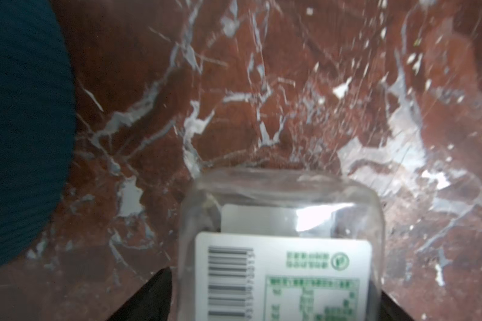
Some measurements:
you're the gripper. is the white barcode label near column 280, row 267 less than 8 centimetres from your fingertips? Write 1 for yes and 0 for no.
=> 1
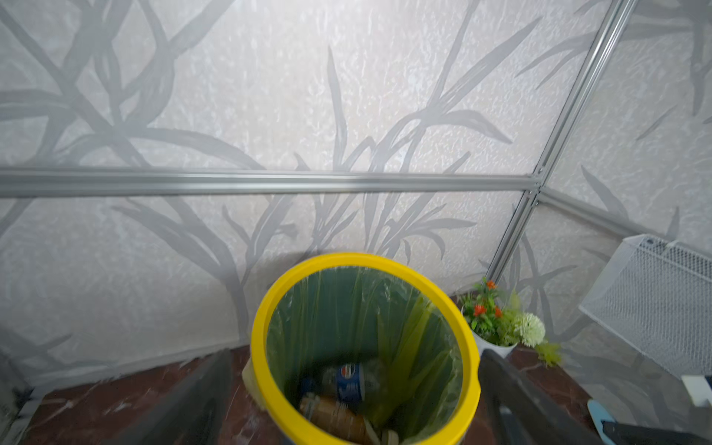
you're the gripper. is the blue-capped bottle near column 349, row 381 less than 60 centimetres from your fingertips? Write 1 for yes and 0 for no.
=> 1
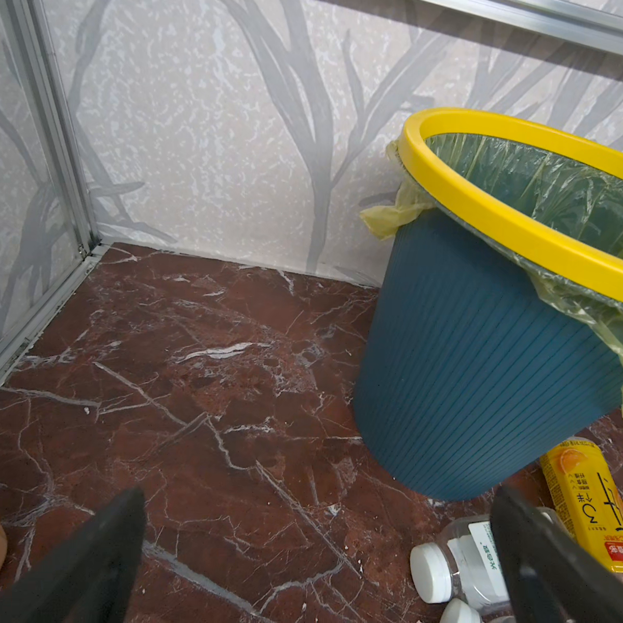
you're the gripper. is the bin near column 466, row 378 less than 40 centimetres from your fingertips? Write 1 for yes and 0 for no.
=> 1
